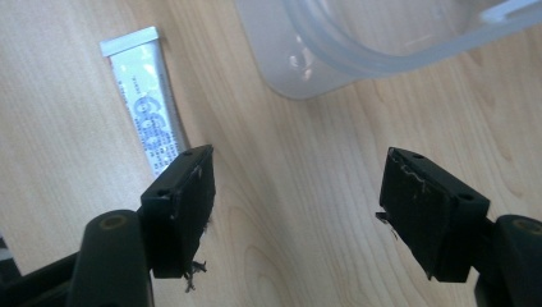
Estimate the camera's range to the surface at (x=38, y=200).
about 6 inches
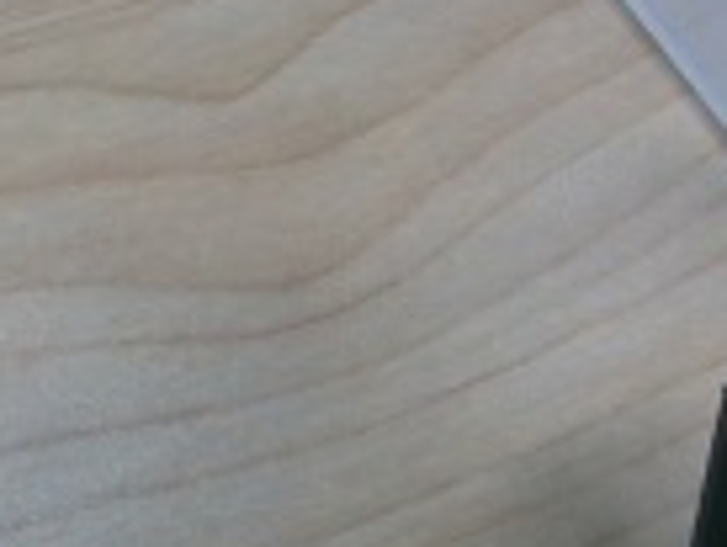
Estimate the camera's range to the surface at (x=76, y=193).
about 6 inches
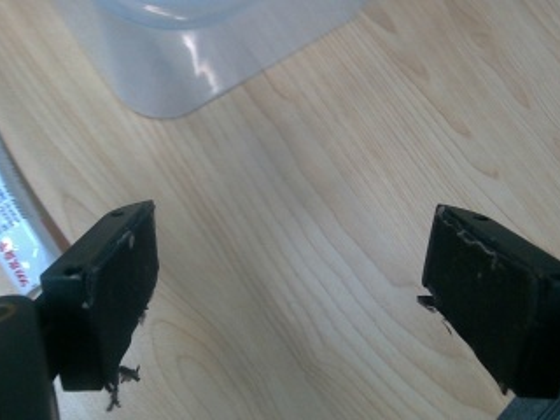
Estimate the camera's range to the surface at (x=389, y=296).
about 9 inches
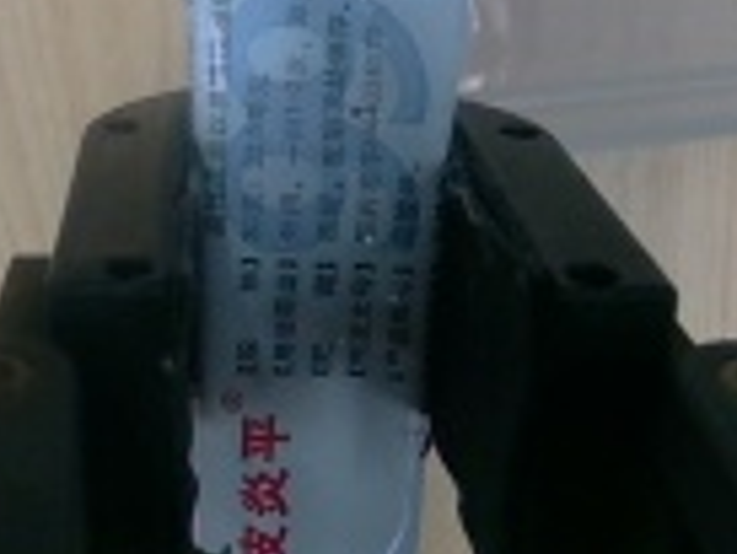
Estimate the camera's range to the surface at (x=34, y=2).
about 9 inches
